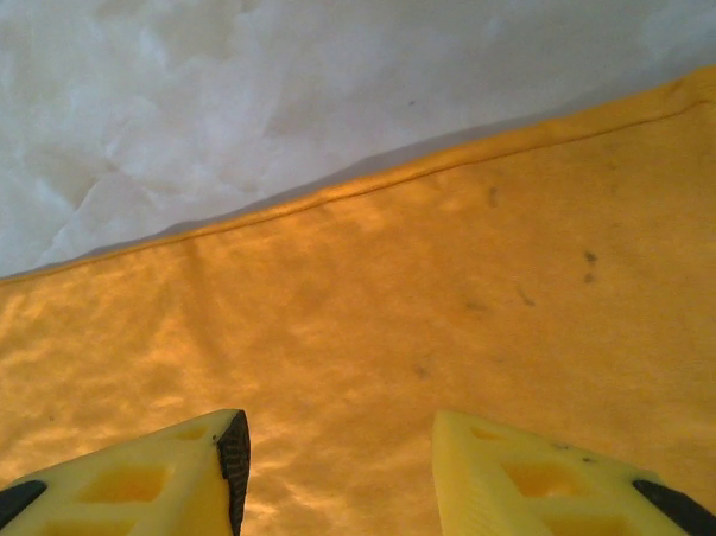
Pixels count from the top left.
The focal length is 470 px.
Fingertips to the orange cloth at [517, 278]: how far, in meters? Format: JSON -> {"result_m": 0.083}
